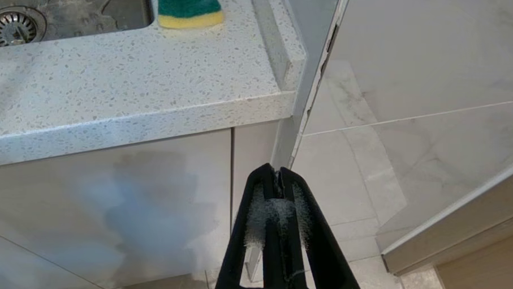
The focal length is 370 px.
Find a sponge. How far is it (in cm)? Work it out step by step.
Position in the image: (187, 4)
Endpoints: (157, 9), (221, 9)
Span in the image = 221 − 157 = 64 px
Physical span ≈ 5.8 cm
Distance = focal length × physical span ÷ span in the image = 370 × 5.8 ÷ 64 = 33.5 cm
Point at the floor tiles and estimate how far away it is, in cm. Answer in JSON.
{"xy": [363, 204], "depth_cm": 60.3}
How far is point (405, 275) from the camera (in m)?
1.004
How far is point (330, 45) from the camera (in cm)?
24.5
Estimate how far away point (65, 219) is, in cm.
50.3
